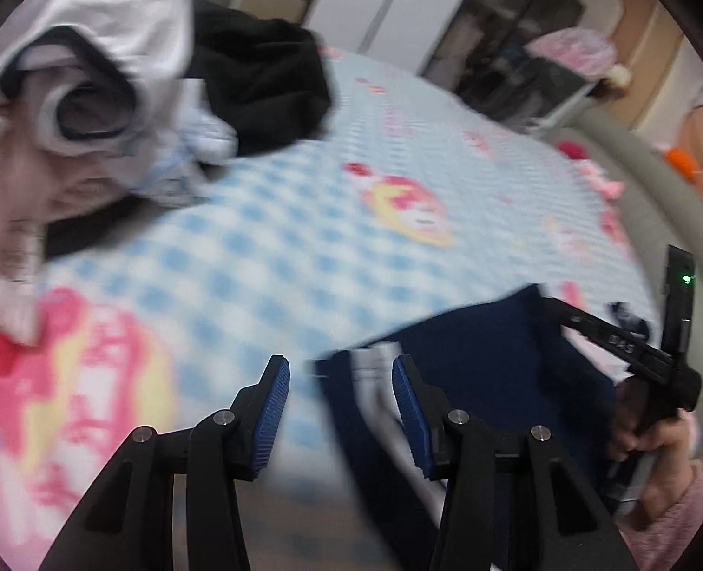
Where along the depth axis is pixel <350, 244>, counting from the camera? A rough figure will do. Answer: In camera coordinates, pixel <350, 244> has a depth of 8 inches.
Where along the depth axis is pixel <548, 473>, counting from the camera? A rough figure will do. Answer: In camera coordinates, pixel <548, 473> has a depth of 2 inches.
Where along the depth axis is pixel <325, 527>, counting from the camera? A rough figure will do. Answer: In camera coordinates, pixel <325, 527> has a depth of 4 inches.
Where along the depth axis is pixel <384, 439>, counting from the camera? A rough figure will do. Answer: In camera coordinates, pixel <384, 439> has a depth of 5 inches.
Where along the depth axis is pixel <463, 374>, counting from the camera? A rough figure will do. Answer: In camera coordinates, pixel <463, 374> has a depth of 7 inches.
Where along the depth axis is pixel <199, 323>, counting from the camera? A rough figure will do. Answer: In camera coordinates, pixel <199, 323> has a depth of 5 inches.
